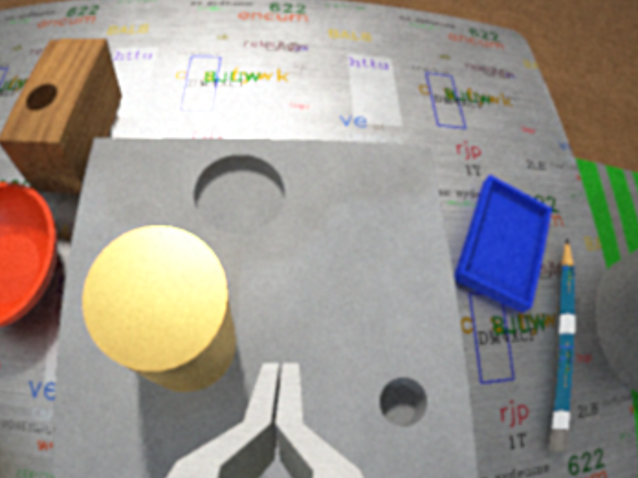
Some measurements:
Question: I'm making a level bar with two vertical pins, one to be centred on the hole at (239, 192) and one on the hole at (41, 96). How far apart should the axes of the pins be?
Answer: about 5.2 inches

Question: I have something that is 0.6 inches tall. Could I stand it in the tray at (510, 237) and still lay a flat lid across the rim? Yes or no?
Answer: no

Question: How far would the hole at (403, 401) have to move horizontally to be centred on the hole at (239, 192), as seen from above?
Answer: about 5.2 inches

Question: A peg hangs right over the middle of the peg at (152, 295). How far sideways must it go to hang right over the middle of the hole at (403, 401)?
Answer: about 4.1 inches

